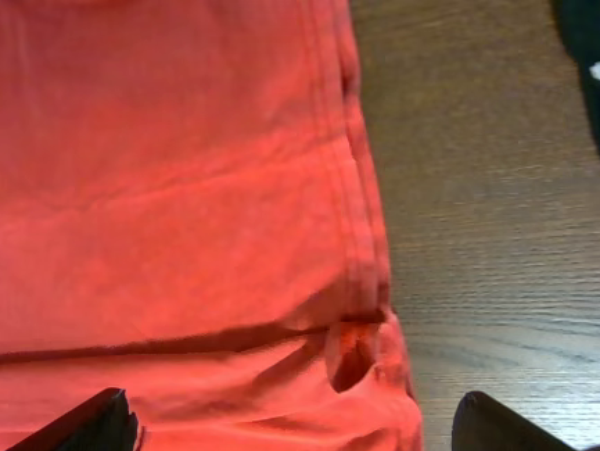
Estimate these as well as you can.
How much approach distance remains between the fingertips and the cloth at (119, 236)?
17.2cm
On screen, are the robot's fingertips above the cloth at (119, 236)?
no
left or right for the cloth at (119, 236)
left
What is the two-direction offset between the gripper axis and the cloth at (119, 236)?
10.3cm to the left / 3.3cm down
